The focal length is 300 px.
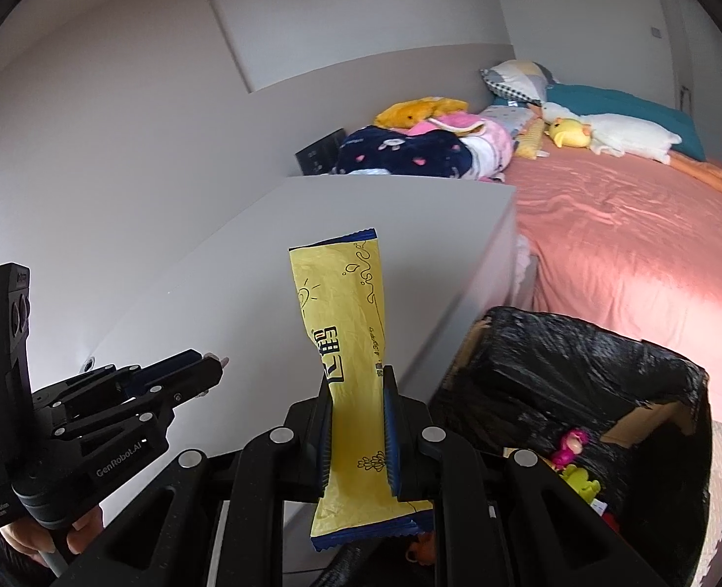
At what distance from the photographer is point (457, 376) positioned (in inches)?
11.94

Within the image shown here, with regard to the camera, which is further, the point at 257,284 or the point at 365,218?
the point at 365,218

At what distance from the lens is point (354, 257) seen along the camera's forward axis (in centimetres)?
14.4

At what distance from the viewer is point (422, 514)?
0.267 feet

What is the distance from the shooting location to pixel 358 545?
0.184 m

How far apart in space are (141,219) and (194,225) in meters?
0.113

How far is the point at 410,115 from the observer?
0.692 metres

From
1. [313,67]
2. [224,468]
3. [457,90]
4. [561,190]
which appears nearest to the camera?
[224,468]

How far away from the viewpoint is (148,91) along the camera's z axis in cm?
34.5

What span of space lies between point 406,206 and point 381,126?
527 millimetres

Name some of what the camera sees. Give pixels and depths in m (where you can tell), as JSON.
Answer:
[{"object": "pink sheet", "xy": [628, 247]}, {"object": "long yellow snack wrapper", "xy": [346, 326], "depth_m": 0.118}, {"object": "black bag", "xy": [555, 365], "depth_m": 0.300}]

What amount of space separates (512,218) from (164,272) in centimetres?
58.7

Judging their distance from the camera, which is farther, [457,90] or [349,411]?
[457,90]

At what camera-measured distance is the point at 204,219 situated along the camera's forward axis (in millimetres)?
525

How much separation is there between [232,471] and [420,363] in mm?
176

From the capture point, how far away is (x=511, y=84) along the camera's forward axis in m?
1.219

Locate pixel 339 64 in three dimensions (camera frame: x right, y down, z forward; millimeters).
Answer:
(-57, -613, 636)

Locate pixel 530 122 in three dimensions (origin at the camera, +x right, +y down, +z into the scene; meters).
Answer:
(0.807, -0.822, 1.099)
